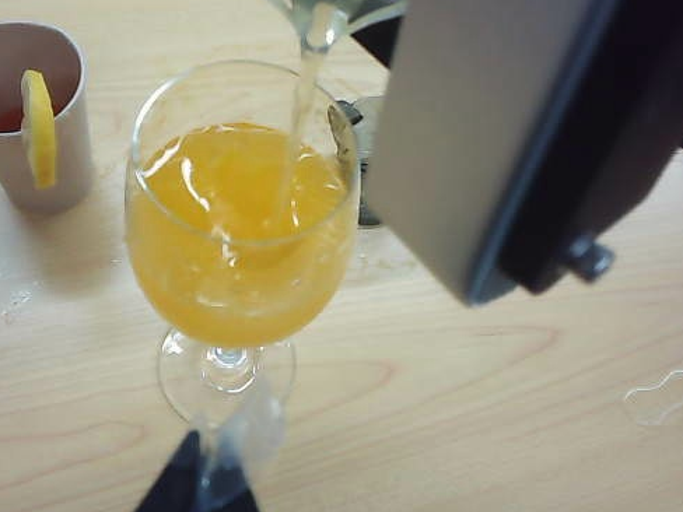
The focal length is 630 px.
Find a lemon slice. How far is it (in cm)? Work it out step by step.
Position in the image: (39, 134)
Endpoints: (33, 70), (43, 188)
Size in the image = √((43 − 33)² + (188 − 70)²) = 118 px
Actual size ≈ 5.3 cm
Distance from the camera = focal length × actual size ÷ size in the image = 630 × 5.3 ÷ 118 = 28.3 cm
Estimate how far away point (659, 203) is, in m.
0.42
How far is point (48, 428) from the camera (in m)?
0.32
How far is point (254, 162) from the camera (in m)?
0.20
